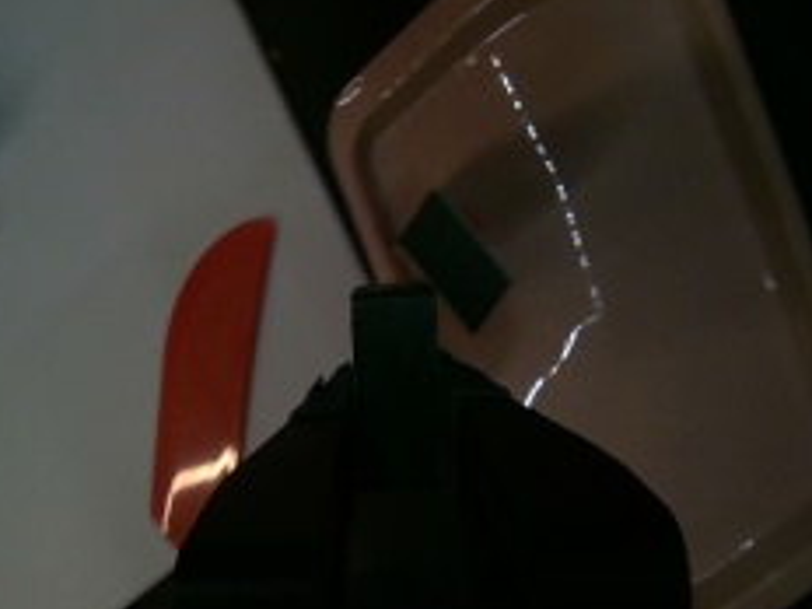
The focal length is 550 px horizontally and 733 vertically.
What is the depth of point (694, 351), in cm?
21.6
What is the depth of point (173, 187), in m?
0.23
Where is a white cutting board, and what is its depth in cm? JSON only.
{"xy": [120, 103], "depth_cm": 22.9}
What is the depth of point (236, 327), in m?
0.23
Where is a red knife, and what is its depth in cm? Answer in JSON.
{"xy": [215, 327], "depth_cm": 23.1}
